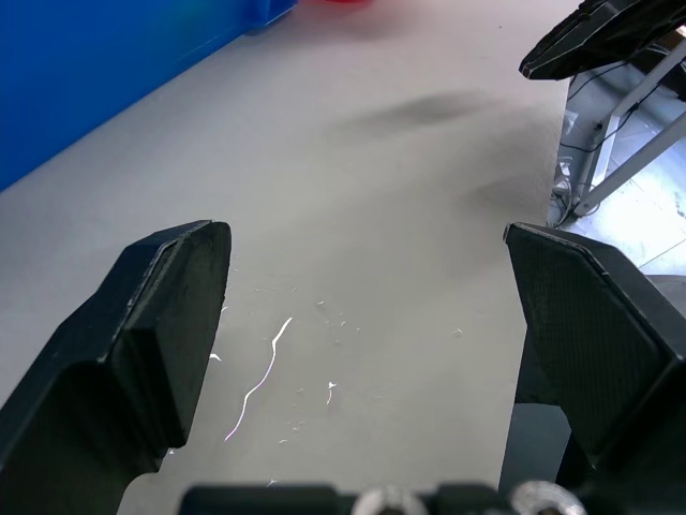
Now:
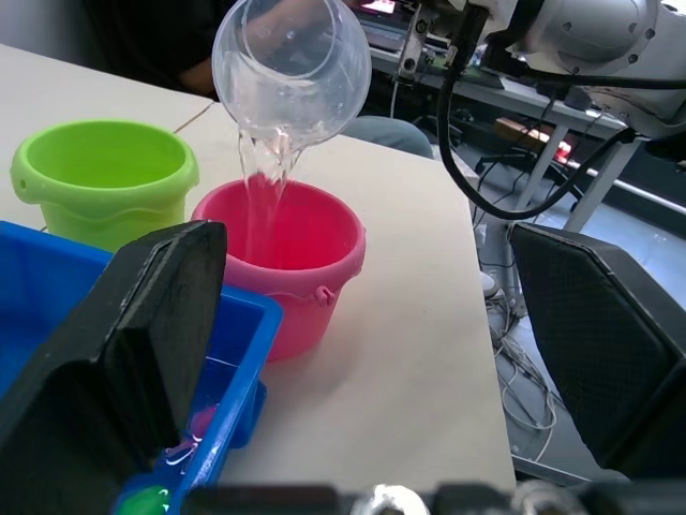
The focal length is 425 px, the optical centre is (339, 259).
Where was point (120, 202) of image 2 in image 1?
out of view
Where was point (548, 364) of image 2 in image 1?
on the gripper
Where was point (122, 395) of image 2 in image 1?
on the gripper
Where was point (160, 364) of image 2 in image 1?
on the gripper
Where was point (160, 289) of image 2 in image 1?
on the gripper
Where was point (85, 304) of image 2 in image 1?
on the gripper
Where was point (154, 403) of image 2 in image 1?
on the gripper
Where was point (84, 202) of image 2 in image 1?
out of view
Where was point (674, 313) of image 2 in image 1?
on the gripper
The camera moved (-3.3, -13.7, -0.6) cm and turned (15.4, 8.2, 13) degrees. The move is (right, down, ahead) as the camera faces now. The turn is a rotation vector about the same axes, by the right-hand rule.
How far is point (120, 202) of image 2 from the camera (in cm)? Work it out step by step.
Same point in image 1: out of view, so can't triangulate
Estimated depth ≈ 25.1 cm
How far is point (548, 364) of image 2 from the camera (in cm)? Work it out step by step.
Same point in image 1: it moves with the camera, so can't triangulate
Estimated depth ≈ 8.3 cm
